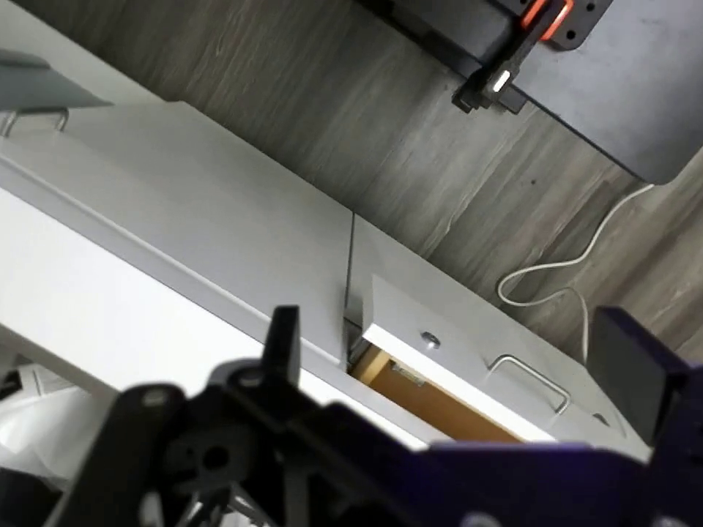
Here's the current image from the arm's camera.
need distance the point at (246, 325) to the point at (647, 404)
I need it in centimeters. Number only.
41.3
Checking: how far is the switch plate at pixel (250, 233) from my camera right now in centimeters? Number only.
switch plate not found
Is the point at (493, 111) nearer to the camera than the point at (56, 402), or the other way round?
point at (56, 402)
